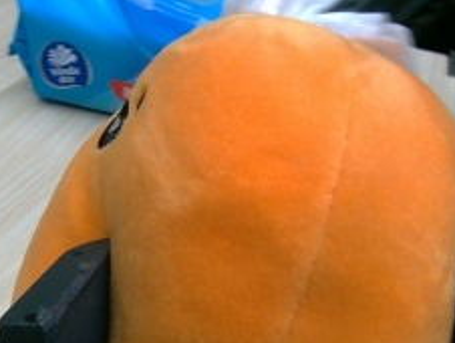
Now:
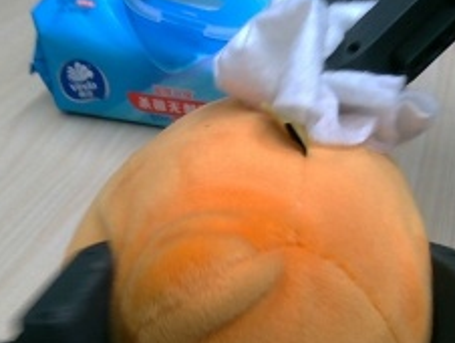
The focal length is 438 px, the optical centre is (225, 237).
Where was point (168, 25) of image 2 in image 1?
[159, 14]
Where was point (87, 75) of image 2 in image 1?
[70, 59]
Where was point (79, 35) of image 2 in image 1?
[65, 16]
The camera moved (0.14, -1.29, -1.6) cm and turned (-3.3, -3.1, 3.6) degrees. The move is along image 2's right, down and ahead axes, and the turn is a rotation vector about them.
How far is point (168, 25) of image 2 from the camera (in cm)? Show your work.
Same point in image 1: (159, 14)
Lens distortion: small
Without the rotation = (159, 14) rotated by (3.3, 3.1, -3.6) degrees = (166, -13)
Disparity in y = -13 - 25 = -38 px
Pixels from centre = -13 - 237 = -250 px
Depth = (focal length * move down - pixels from centre * move ahead) / disparity = (438 * (-1.29) - (-250) * (-1.6)) / (-38) = (-565.02 - 400) / (-38) = -965.02 / (-38) = 25.4 cm
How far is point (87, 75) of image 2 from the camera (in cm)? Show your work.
Same point in image 1: (70, 59)
Lens distortion: small
Without the rotation = (70, 59) rotated by (3.3, 3.1, -3.6) degrees = (81, 42)
Disparity in y = 42 - 75 = -33 px
Pixels from centre = 42 - 237 = -195 px
Depth = (focal length * move down - pixels from centre * move ahead) / disparity = (438 * (-1.29) - (-195) * (-1.6)) / (-33) = (-565.02 - 312) / (-33) = -877.02 / (-33) = 26.6 cm
